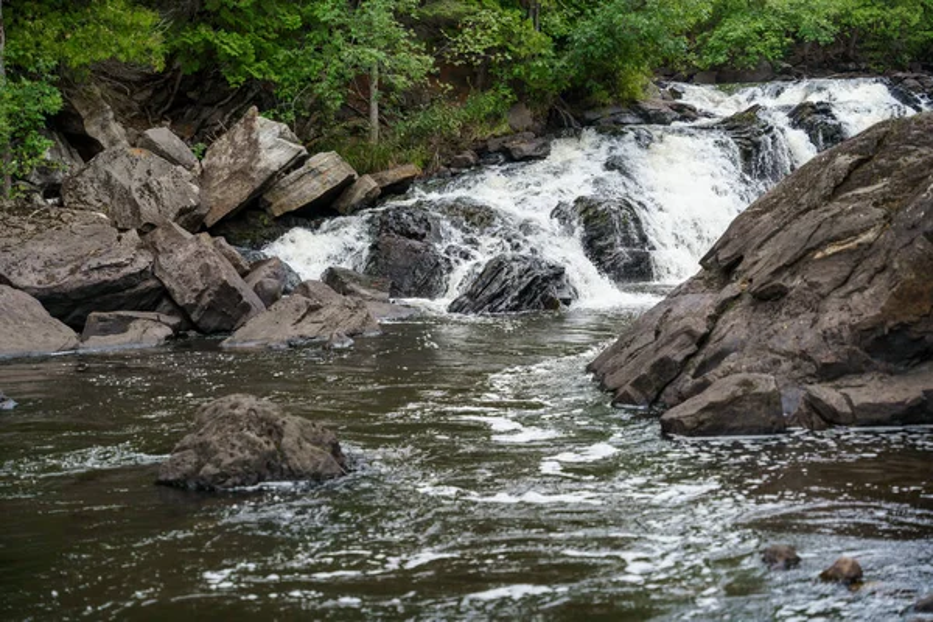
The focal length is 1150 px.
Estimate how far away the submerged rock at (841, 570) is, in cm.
634.4
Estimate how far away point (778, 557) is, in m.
6.703
